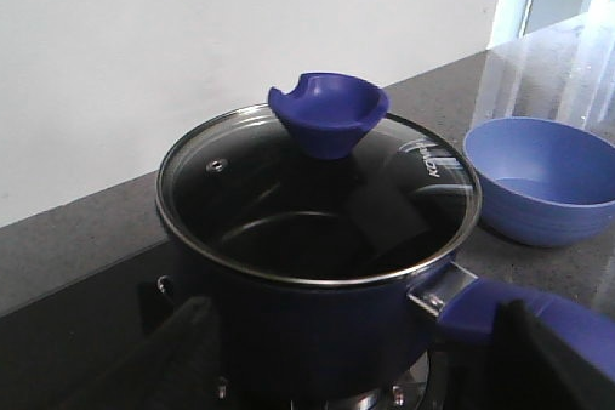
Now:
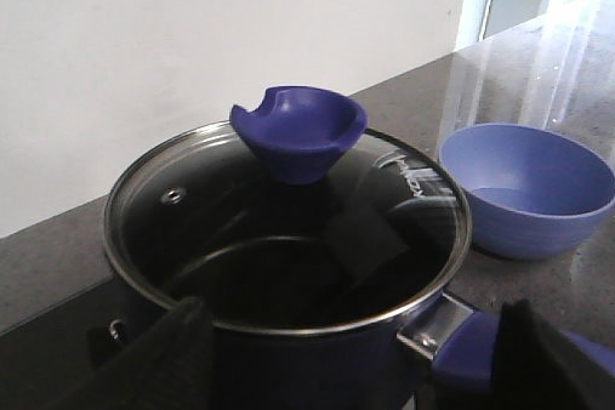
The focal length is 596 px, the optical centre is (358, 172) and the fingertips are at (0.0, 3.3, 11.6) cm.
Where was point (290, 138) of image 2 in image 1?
[320, 118]
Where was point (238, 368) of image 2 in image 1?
[268, 312]
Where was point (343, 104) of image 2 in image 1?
[368, 90]
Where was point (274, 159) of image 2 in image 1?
[305, 136]
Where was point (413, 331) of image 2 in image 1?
[422, 292]
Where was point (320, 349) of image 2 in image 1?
[338, 300]
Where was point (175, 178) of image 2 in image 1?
[218, 151]
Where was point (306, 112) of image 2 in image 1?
[335, 95]
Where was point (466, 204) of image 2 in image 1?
[478, 185]
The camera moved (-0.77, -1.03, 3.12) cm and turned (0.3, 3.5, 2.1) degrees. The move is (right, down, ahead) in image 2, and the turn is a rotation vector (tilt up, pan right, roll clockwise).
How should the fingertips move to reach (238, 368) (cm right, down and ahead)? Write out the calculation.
Same point in image 1: (268, 312)
Lens distortion: small
Without the rotation = (268, 312) rotated by (-0.3, -3.5, -2.1) degrees = (236, 321)
Parallax in y = 321 - 368 = -47 px
Pixels from centre = 321 - 172 = 149 px
Depth = (focal length * move down - pixels from centre * move ahead) / parallax = (596 * (-1.03) - 149 * 3.12) / (-47) = (-613.88 - 464.88) / (-47) = -1078.76 / (-47) = 23.0 cm
Right of the camera = (x - centre x) * depth / focal length = (238 - 358) * 23.0 / 596 = -4.6 cm
Down from the camera = (y - centre y) * depth / focal length = (368 - 172) * 23.0 / 596 = 7.6 cm
From the fingertips = (right, down, depth) - fingertips = (-4.6, 7.6, 23.0) - (0.0, 3.3, 11.6) = (-4.6, 4.3, 11.4) cm
Between the fingers? no
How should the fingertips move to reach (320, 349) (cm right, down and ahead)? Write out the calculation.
Same point in image 1: (338, 300)
Lens distortion: small
Without the rotation = (338, 300) rotated by (-0.3, -3.5, -2.1) degrees = (306, 305)
Parallax in y = 305 - 349 = -44 px
Pixels from centre = 305 - 172 = 133 px
Depth = (focal length * move down - pixels from centre * move ahead) / parallax = (596 * (-1.03) - 133 * 3.12) / (-44) = (-613.88 - 414.96) / (-44) = -1028.84 / (-44) = 23.4 cm
Right of the camera = (x - centre x) * depth / focal length = (320 - 358) * 23.4 / 596 = -1.5 cm
Down from the camera = (y - centre y) * depth / focal length = (349 - 172) * 23.4 / 596 = 6.9 cm
From the fingertips = (right, down, depth) - fingertips = (-1.5, 6.9, 23.4) - (0.0, 3.3, 11.6) = (-1.5, 3.6, 11.8) cm
Between the fingers? no
